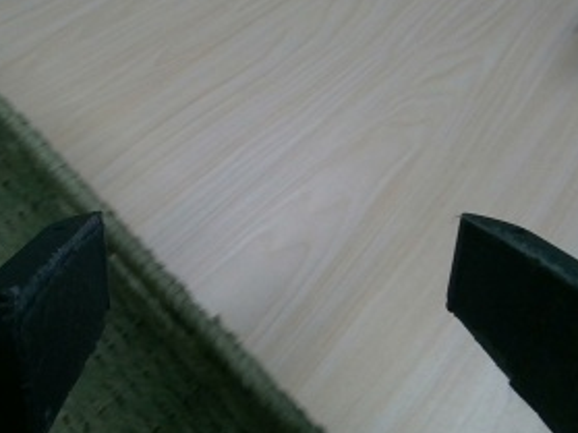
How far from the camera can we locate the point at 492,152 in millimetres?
333

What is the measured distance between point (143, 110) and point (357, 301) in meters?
0.20

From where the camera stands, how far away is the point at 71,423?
7.88 inches

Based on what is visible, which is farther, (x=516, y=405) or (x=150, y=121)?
(x=150, y=121)

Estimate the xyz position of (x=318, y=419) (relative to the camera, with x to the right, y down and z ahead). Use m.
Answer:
(0.014, 0.100, 0.225)

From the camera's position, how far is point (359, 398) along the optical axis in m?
0.23

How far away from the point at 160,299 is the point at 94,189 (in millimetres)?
177

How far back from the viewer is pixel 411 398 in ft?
0.78

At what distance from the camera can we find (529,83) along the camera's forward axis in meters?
0.38

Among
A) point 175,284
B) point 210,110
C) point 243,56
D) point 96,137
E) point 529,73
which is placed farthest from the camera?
point 529,73

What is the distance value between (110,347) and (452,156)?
9.98 inches

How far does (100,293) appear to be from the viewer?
0.09 metres

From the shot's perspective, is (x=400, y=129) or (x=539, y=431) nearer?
(x=539, y=431)

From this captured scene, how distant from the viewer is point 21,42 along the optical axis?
1.106ft

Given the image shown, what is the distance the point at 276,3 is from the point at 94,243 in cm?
37.4

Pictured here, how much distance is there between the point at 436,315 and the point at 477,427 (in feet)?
0.19

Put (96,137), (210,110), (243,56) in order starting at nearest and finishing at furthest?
(96,137), (210,110), (243,56)

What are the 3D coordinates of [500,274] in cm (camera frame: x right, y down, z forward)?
(3.8, 1.1, 8.7)

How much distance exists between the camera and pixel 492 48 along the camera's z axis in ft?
1.31

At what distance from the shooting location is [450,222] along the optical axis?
0.972ft

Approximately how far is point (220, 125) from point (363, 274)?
142mm

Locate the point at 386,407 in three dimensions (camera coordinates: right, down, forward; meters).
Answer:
(0.048, 0.096, 0.233)
